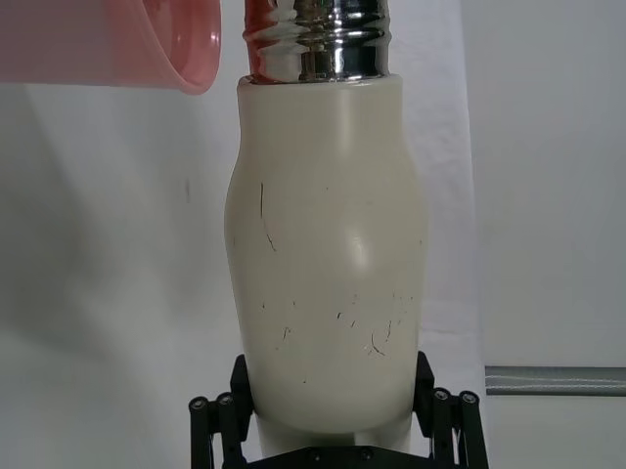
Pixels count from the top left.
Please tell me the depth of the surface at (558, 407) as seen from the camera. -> 0.665 m
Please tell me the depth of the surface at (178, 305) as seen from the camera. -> 0.294 m
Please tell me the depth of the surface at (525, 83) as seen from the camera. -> 0.587 m
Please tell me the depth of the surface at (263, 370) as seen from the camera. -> 0.141 m
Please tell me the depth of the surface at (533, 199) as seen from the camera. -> 0.623 m
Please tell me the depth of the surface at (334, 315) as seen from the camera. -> 0.120 m
